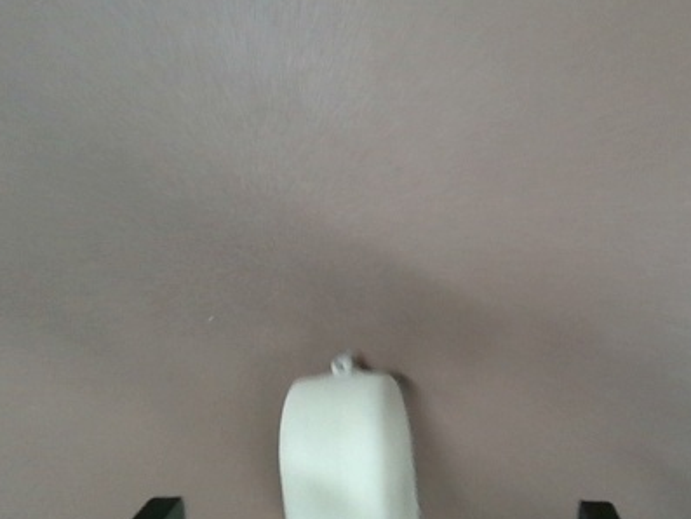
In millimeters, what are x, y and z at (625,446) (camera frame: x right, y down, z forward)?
(86, 58, 198)

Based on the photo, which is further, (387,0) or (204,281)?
(204,281)

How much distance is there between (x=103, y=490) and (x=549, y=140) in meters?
0.187

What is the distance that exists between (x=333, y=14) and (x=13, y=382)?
0.161m

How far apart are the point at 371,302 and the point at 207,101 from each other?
7.9 cm

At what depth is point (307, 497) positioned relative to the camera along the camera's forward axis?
184mm

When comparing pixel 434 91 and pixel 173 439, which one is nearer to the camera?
pixel 434 91

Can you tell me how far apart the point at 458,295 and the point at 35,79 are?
0.148 m

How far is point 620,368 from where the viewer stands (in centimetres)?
19.5

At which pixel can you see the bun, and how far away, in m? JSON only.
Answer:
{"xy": [350, 479], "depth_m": 0.182}

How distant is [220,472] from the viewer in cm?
22.8

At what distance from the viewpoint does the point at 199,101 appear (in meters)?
0.213

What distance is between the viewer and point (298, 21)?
0.204 meters

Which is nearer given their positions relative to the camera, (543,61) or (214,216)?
(543,61)

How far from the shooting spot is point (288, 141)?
209 millimetres

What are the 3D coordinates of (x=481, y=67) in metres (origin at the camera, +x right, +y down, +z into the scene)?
(0.039, -0.056, 0.194)

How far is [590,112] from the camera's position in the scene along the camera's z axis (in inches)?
7.43

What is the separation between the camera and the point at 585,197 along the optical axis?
0.629 feet
